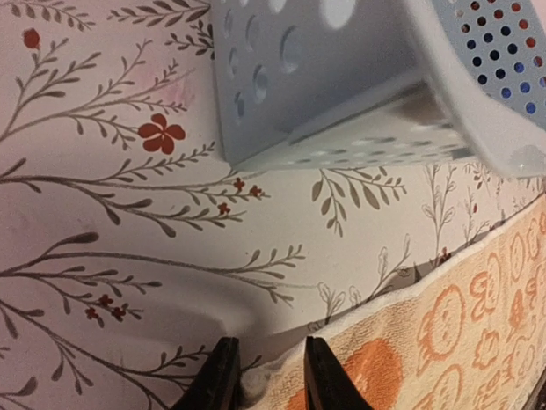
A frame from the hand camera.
<question>Depth-wise, which is further back, pixel (323, 229) or pixel (127, 41)?</question>
<answer>Pixel (323, 229)</answer>
<question>Say the depth of pixel (120, 249).</question>
<answer>8.4cm</answer>
<question>Which has the lower depth value, pixel (400, 384) or pixel (495, 195)?</question>
<answer>Pixel (400, 384)</answer>
<question>If you stretched a string from pixel (127, 41) straight to pixel (120, 249), how long would it be?</question>
<answer>7.2cm</answer>
<question>what depth is pixel (41, 284) at</question>
<answer>7.1cm</answer>
<question>Estimate the true distance between pixel (41, 284) and pixel (495, 195).</question>
<answer>29.5cm</answer>
<question>What's the straight distance from pixel (323, 229) over to pixel (400, 384)?</question>
<answer>10.0cm</answer>
<question>What's the distance from my viewpoint to pixel (117, 199)?</question>
<answer>8.4cm</answer>
